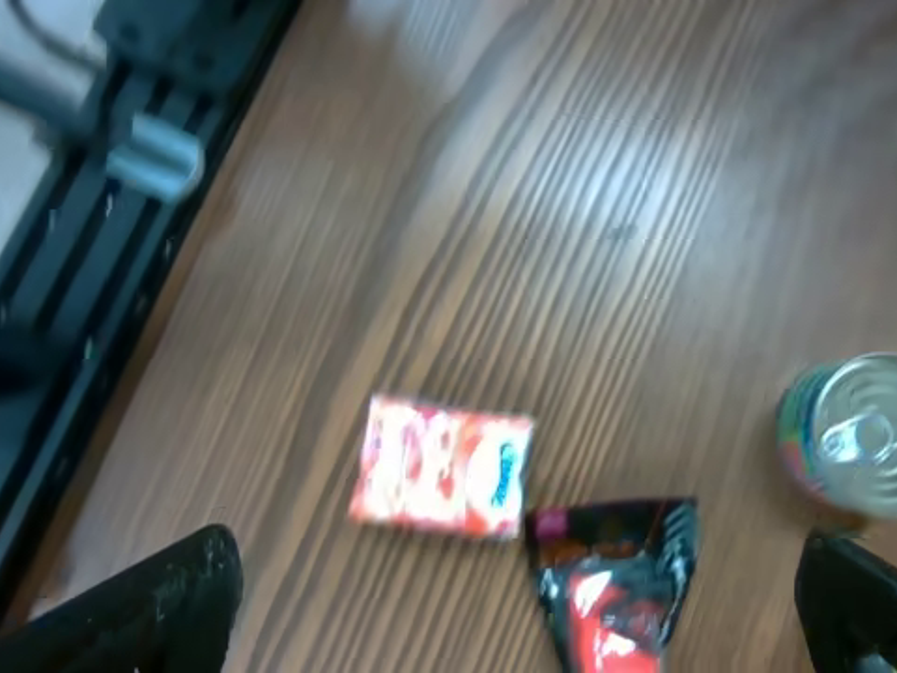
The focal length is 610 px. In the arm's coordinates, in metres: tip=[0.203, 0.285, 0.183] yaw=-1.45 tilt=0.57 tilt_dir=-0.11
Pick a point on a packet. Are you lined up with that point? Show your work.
Packet: pixel (443, 455)
Where the gripper would land: (463, 464)
Gap right in the picture ≈ -0.009 m
Gap up in the picture ≈ 0.004 m
Picture right, in the arm's axes = (cos(yaw), sin(yaw)) = (cos(-1.45), sin(-1.45)) = (0.121, -0.993)
Picture up, in the arm's axes = (-sin(yaw), cos(yaw)) = (0.993, 0.121)
Move = gap right × picture right + gap up × picture up = -0.009 × (0.121, -0.993) + 0.004 × (0.993, 0.121) = (0.003, 0.009) m
Target = tip + move = (0.203, 0.285) + (0.003, 0.009) = (0.206, 0.294) m
Length of the move = √(0.003² + 0.009²) = 0.009 m
Lined up (within 0.02 m)? 0.009 < 0.02, so yes
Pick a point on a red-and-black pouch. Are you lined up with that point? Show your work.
Red-and-black pouch: pixel (613, 548)
Where the gripper would land: (463, 464)
Gap right in the picture ≈ 0.069 m
Gap up in the picture ≈ -0.039 m
Picture right, in the arm's axes = (cos(yaw), sin(yaw)) = (cos(-1.45), sin(-1.45)) = (0.121, -0.993)
Picture up, in the arm's axes = (-sin(yaw), cos(yaw)) = (0.993, 0.121)
Move = gap right × picture right + gap up × picture up = 0.069 × (0.121, -0.993) + (-0.039) × (0.993, 0.121) = (-0.030, -0.073) m
Target = tip + move = (0.203, 0.285) + (-0.030, -0.073) = (0.173, 0.212) m
Length of the move = √((-0.030)² + (-0.073)²) = 0.079 m
Lined up (within 0.02 m)? 0.079 ≥ 0.02, so no
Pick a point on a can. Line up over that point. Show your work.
Can: pixel (868, 421)
Where the gripper would land: (463, 464)
Gap right in the picture ≈ 0.187 m
Gap up in the picture ≈ 0.019 m
Picture right, in the arm's axes = (cos(yaw), sin(yaw)) = (cos(-1.45), sin(-1.45)) = (0.121, -0.993)
Picture up, in the arm's axes = (-sin(yaw), cos(yaw)) = (0.993, 0.121)
Move = gap right × picture right + gap up × picture up = 0.187 × (0.121, -0.993) + 0.019 × (0.993, 0.121) = (0.041, -0.183) m
Target = tip + move = (0.203, 0.285) + (0.041, -0.183) = (0.244, 0.102) m
Length of the move = √(0.041² + (-0.183)²) = 0.188 m
Lined up before the move (within 0.02 m)? 0.188 ≥ 0.02, so no
